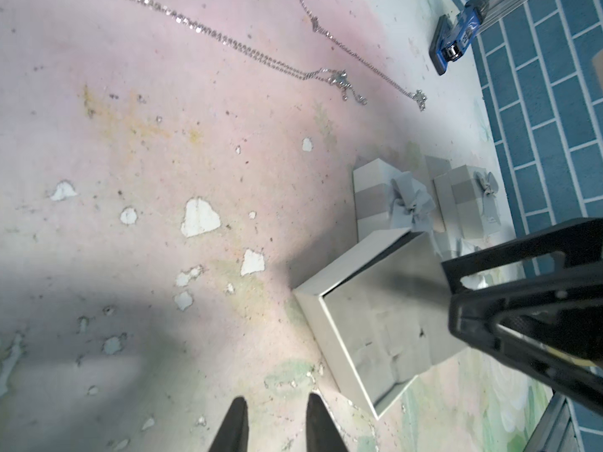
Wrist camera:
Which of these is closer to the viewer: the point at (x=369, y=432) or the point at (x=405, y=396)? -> The point at (x=369, y=432).
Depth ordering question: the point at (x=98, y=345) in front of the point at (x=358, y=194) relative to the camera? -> Yes.
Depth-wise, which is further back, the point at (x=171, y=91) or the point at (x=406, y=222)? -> The point at (x=406, y=222).
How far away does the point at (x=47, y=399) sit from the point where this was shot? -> 8.1 cm.
